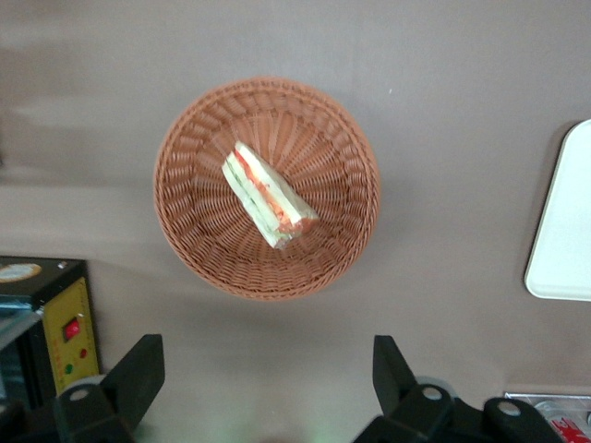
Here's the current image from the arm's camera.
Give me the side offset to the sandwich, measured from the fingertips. 2.1 centimetres left.
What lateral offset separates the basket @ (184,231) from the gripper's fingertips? 14.5 centimetres left.
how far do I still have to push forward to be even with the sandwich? 26.8 centimetres.
